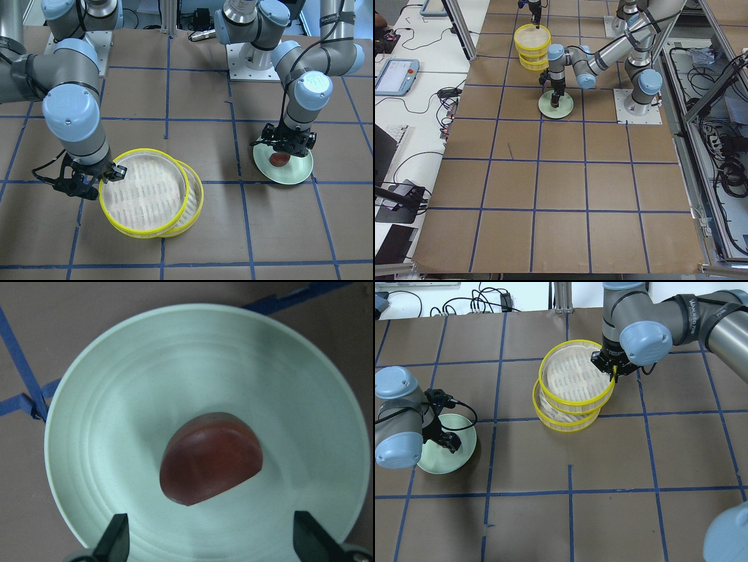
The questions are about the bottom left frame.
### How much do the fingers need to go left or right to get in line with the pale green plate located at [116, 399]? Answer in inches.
left: 2.4

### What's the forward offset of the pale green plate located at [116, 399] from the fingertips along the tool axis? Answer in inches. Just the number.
1.2

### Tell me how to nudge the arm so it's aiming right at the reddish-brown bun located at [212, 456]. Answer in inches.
right: 0.0, up: 1.6

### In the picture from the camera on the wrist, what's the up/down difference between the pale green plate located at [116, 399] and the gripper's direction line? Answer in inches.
up: 2.8

